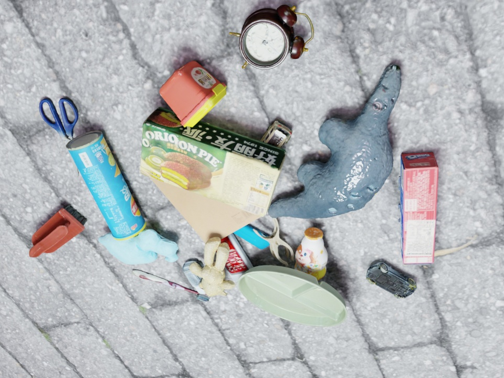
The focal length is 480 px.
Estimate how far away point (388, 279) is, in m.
0.94
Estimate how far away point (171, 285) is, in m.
1.08
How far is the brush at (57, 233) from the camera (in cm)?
102.6
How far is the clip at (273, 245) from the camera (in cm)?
94.1
